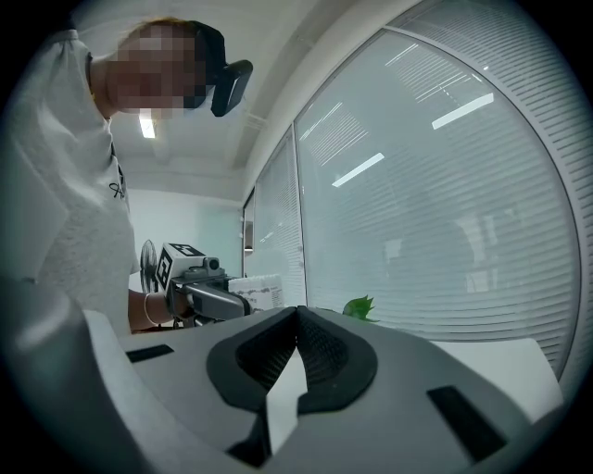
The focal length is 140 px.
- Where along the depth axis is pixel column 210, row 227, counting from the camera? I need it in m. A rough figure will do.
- 2.22 metres
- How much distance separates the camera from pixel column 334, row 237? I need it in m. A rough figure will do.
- 0.63 metres
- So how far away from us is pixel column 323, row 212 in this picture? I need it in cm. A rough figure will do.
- 69 centimetres
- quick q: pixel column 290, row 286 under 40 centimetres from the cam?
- no
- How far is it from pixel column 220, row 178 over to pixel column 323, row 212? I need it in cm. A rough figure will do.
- 271 centimetres
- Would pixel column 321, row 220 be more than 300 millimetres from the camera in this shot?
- yes
